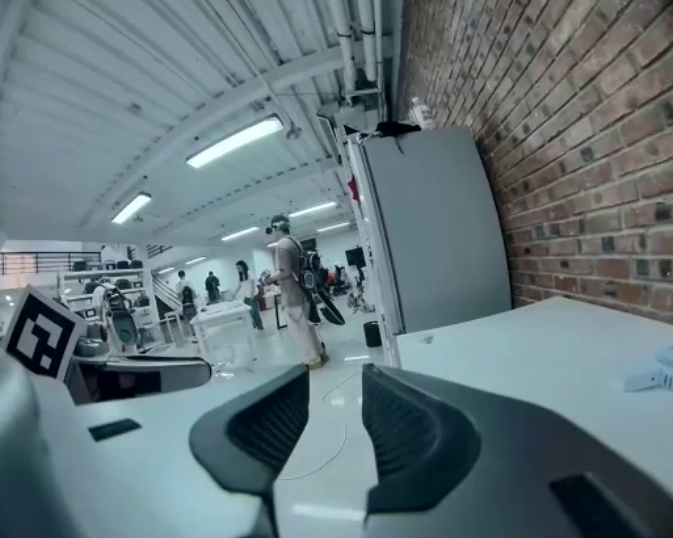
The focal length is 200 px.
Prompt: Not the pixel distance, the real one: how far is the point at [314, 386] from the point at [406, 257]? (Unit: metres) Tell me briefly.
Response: A string stretched from the point at [314, 386] to the point at [406, 257] would measure 1.53 m.

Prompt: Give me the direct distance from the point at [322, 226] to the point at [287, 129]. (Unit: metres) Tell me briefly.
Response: distance from the point at [322, 226] to the point at [287, 129] is roughly 2.01 m

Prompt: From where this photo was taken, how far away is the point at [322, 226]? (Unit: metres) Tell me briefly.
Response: The range from the camera to the point at [322, 226] is 3.77 m.

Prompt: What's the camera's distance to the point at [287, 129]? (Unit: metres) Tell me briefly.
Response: Relative to the camera, the point at [287, 129] sits at a depth of 1.93 m.

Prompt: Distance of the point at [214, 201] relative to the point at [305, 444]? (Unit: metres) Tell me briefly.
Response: Going straight from the point at [305, 444] to the point at [214, 201] covers 4.15 m.

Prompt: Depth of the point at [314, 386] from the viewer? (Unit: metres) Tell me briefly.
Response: From the viewpoint of this photo, the point at [314, 386] is 1.67 m away.

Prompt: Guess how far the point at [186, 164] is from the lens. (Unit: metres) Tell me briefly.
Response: Relative to the camera, the point at [186, 164] sits at a depth of 2.21 m.

